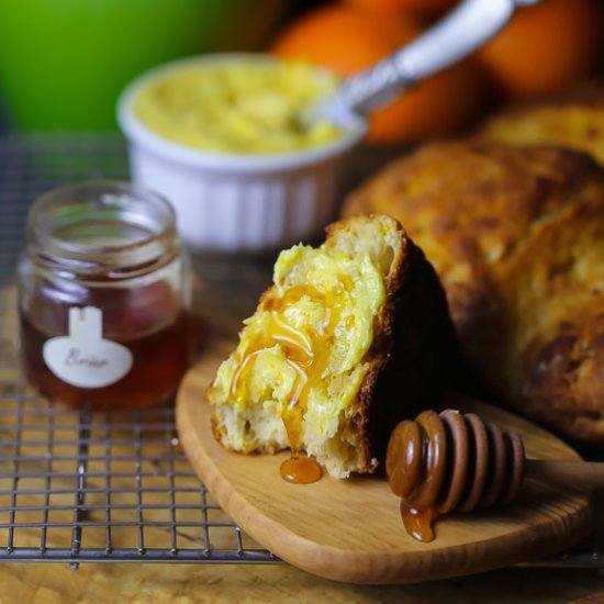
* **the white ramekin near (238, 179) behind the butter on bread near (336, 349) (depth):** 14 cm
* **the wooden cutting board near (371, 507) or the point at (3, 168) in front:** The wooden cutting board near (371, 507)
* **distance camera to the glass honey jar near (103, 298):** 50 cm
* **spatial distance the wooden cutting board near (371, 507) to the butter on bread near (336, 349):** 5 cm
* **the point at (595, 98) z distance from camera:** 62 cm
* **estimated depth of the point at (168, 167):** 59 cm
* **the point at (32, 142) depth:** 67 cm
